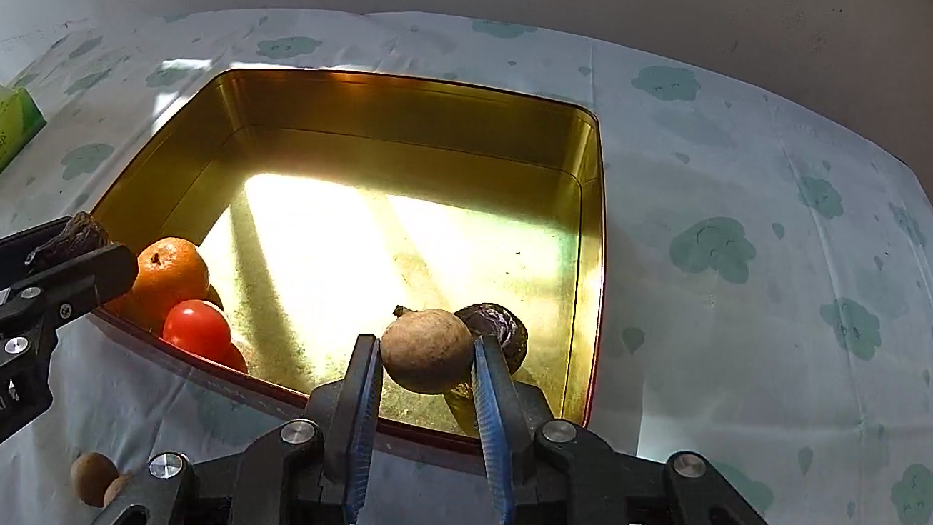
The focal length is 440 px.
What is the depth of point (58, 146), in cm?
30.5
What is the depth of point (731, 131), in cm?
28.5
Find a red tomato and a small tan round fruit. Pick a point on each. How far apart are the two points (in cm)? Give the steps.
Red tomato: pixel (196, 326), depth ~ 16.3 cm
Small tan round fruit: pixel (426, 349), depth ~ 10.8 cm
Difference in the image plane ~ 9.6 cm
Depth difference = 16.3 - 10.8 = 5.5 cm
Straight-line distance = sqrt(difference in the image plane**2 + depth difference**2) = sqrt(9.6**2 + 5.5**2) = 11.1 cm
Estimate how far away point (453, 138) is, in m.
0.257
